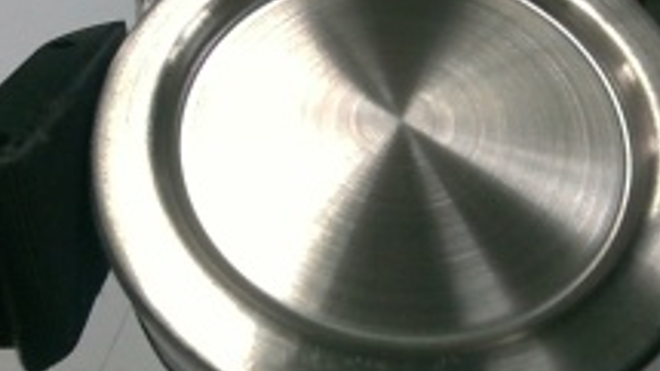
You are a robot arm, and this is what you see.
How far is the metal lid at (x=400, y=176) from where the picture was taken (cm)?
Answer: Approx. 8.0 centimeters
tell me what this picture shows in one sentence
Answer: it's a close-up of a shiny, circular brushed metal surface with a raised rim, with a dark piece at the left edge and a light surface behind it.
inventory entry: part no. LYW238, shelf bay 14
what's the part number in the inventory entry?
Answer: it's LYW238
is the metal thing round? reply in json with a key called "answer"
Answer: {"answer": "yes"}
What depth would a depth sensor at the camera report for the spot at pixel (x=535, y=160) (cm)?
Answer: Approx. 8.0 centimeters
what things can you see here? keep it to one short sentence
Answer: a round brushed metal object, a dark piece beside it and a pale surface behind.
